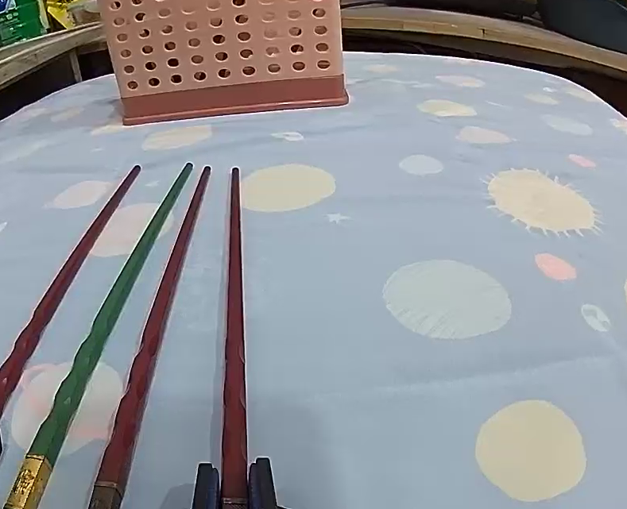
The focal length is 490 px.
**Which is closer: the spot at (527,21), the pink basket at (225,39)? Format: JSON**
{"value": "pink basket at (225,39)"}

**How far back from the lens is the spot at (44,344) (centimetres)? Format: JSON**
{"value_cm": 16.7}

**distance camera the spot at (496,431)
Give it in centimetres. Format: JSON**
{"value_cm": 13.1}

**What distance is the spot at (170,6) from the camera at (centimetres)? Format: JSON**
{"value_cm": 32.9}

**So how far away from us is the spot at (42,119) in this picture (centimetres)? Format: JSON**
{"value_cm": 43.9}

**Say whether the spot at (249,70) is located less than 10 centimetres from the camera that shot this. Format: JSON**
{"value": false}

